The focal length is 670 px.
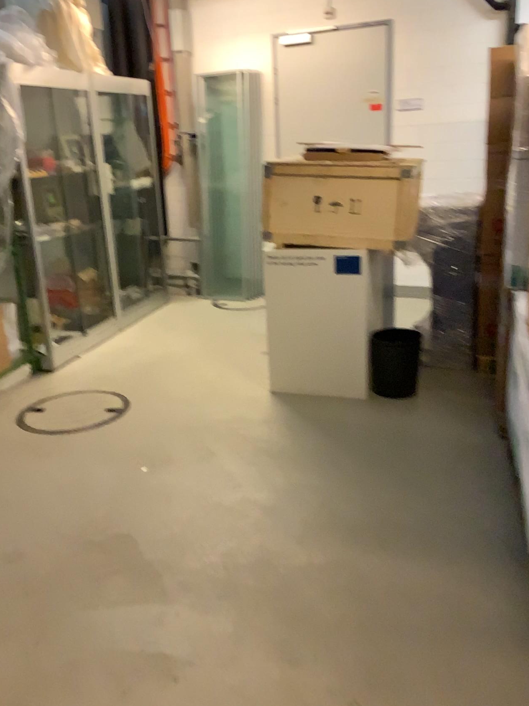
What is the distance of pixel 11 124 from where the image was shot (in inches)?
167

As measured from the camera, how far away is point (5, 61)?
4080 mm

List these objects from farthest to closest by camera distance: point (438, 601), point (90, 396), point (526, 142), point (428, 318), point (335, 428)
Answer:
point (428, 318) → point (90, 396) → point (335, 428) → point (526, 142) → point (438, 601)

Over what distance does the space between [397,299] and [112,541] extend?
2683 mm

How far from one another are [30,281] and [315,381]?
209 cm

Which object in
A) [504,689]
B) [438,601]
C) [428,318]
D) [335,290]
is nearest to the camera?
[504,689]

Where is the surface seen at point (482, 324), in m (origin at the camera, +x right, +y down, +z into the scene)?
(1.34, -0.17, 4.13)

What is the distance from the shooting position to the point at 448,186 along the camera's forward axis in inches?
161

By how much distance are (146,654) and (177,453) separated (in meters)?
1.37

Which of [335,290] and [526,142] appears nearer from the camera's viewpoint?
[526,142]

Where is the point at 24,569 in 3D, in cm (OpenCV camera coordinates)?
(-90, 81, 251)

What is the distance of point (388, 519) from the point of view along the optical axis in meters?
2.71

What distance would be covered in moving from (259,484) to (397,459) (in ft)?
2.25

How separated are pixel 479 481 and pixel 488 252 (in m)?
1.55

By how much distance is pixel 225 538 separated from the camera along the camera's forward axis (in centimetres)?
263

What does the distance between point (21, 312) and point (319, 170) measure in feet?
7.42

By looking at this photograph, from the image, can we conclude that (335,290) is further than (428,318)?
No

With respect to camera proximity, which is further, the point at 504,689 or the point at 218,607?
the point at 218,607

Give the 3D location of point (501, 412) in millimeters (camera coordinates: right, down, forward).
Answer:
(1085, 274, 3093)

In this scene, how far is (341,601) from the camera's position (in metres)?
2.25

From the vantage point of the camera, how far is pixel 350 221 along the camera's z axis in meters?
3.67

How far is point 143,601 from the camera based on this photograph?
7.56 ft

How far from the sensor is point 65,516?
2.85 m
